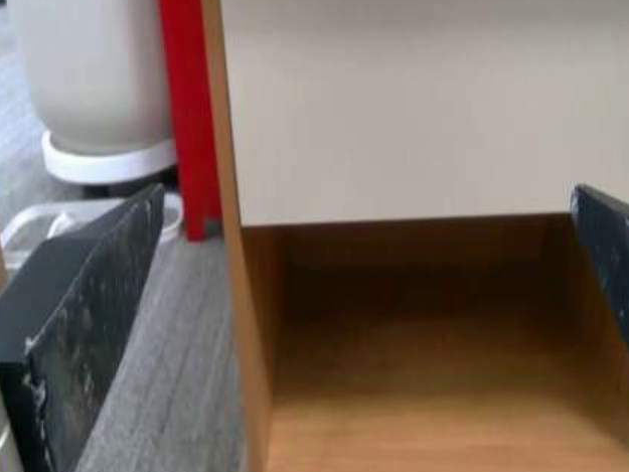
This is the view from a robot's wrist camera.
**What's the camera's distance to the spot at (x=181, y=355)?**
720 millimetres

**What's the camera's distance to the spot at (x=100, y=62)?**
918 millimetres

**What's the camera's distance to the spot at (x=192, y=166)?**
894 millimetres

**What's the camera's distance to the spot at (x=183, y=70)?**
828 millimetres

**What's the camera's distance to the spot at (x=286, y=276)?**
685 millimetres

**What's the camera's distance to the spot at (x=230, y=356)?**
710 millimetres

